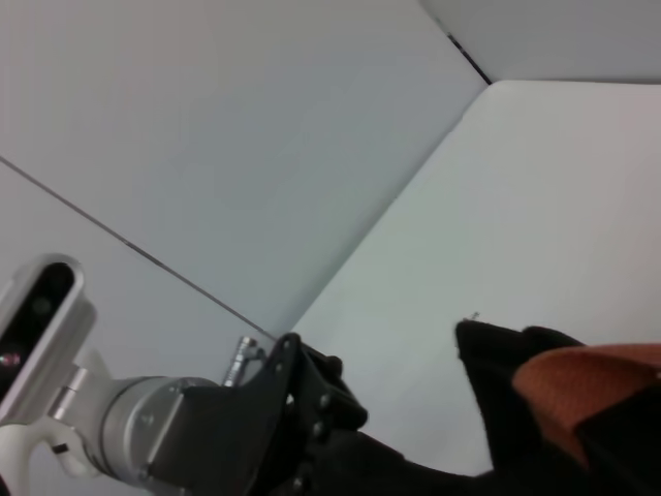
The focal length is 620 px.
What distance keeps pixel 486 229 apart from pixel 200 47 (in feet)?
1.149

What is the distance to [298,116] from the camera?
721 millimetres

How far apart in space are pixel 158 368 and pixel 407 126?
0.416 meters

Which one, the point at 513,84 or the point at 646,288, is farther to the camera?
the point at 513,84

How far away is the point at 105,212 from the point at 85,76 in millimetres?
137

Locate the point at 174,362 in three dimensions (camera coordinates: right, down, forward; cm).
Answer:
(-19.1, 13.1, 73.3)

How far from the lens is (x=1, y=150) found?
0.610 meters

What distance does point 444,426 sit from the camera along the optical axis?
48.2 cm

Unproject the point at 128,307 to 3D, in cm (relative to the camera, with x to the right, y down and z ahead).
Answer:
(-23.2, 6.4, 69.6)

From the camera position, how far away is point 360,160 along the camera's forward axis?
766mm

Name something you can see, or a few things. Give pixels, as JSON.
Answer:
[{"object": "strap", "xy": [578, 386]}]

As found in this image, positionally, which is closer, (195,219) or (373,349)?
(373,349)

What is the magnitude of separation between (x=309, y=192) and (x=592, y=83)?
0.327m

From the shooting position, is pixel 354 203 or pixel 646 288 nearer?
pixel 646 288

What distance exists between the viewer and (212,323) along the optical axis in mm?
741

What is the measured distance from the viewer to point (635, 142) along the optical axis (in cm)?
52.3

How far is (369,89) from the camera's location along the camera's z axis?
2.450ft

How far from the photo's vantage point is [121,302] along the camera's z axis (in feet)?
2.269
